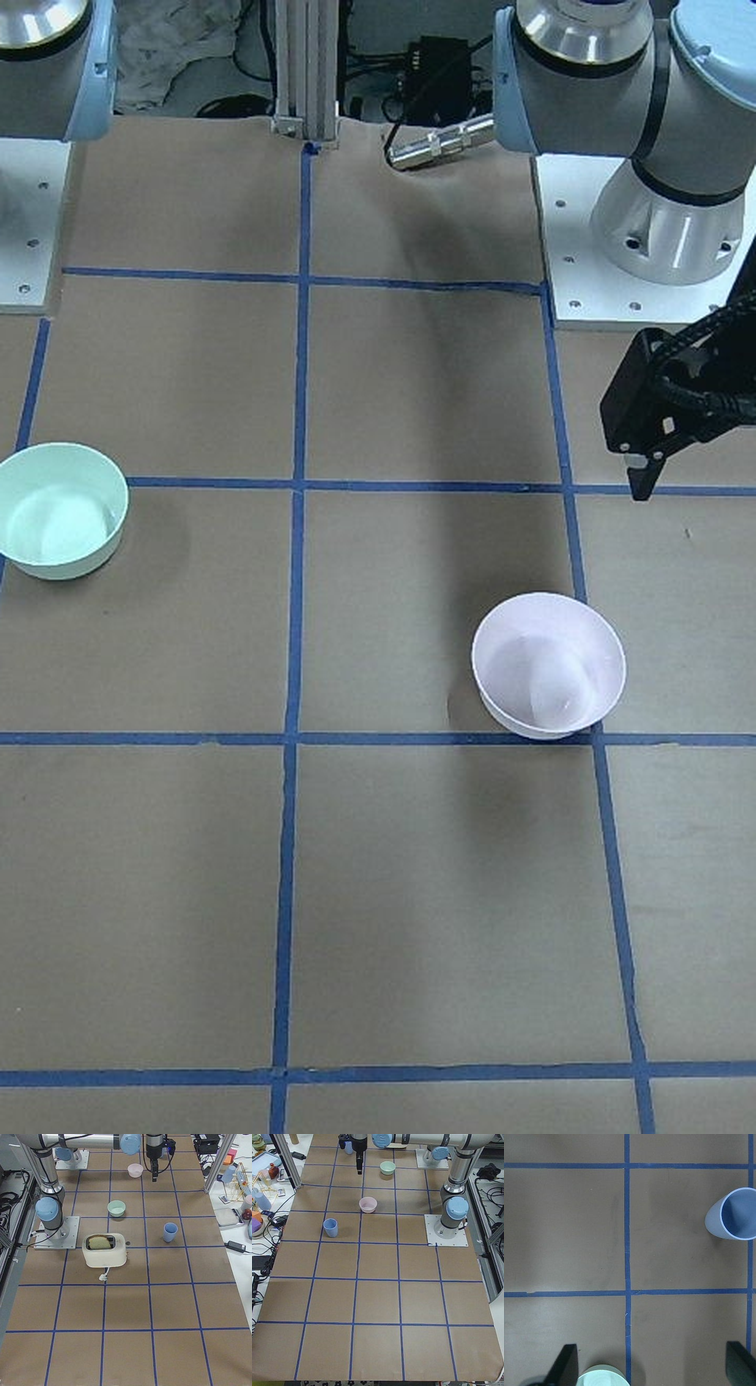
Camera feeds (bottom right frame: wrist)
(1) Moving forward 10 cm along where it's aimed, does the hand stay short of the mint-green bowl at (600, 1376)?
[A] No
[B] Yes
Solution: B
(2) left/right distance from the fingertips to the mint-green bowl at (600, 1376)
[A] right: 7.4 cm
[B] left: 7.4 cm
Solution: B
